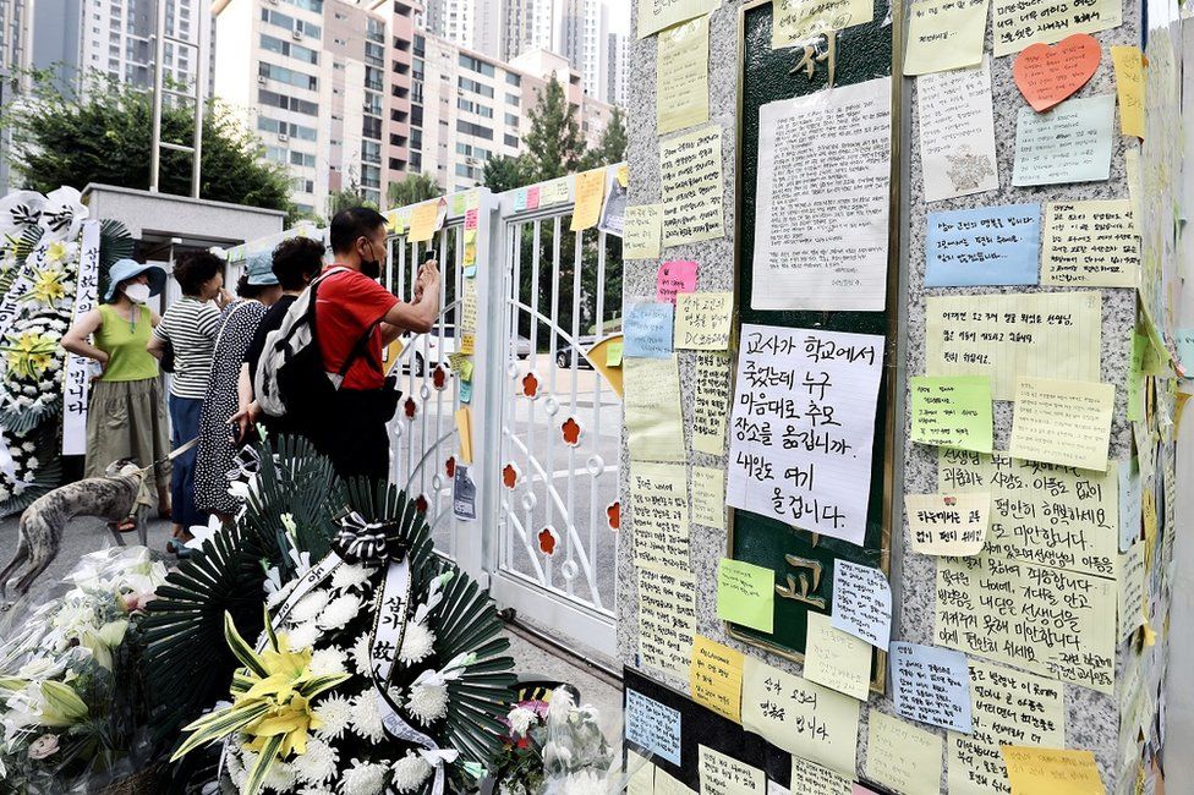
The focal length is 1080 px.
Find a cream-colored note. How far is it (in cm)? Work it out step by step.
Location: (1028, 617)
Edges: (937, 587), (1113, 646)
Apparent span = √((1113 - 937)² + (646 - 587)²) = 186 px
Actual span ≈ 23.6 cm
Depth = focal length · actual span / apparent span = 1080 · 23.6 / 186 = 137.0 cm
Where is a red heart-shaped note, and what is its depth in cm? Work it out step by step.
Location: (1056, 69)
Edges: (1020, 89), (1100, 47)
Apparent span = √((1100 - 1020)² + (89 - 47)²) = 90 px
Actual span ≈ 11.0 cm
Depth = focal length · actual span / apparent span = 1080 · 11.0 / 90 = 132.0 cm
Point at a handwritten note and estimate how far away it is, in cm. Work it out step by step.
Location: (823, 199)
Edges: (811, 307), (838, 87)
Apparent span = √((838 - 811)² + (307 - 87)²) = 222 px
Actual span ≈ 31.7 cm
Depth = focal length · actual span / apparent span = 1080 · 31.7 / 222 = 154.2 cm
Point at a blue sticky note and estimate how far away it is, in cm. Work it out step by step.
Location: (984, 246)
Edges: (925, 256), (1040, 237)
Apparent span = √((1040 - 925)² + (256 - 237)²) = 117 px
Actual span ≈ 14.9 cm
Depth = focal length · actual span / apparent span = 1080 · 14.9 / 117 = 137.5 cm
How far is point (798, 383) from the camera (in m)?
1.571
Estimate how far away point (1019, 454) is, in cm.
134.6
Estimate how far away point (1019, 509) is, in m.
1.365
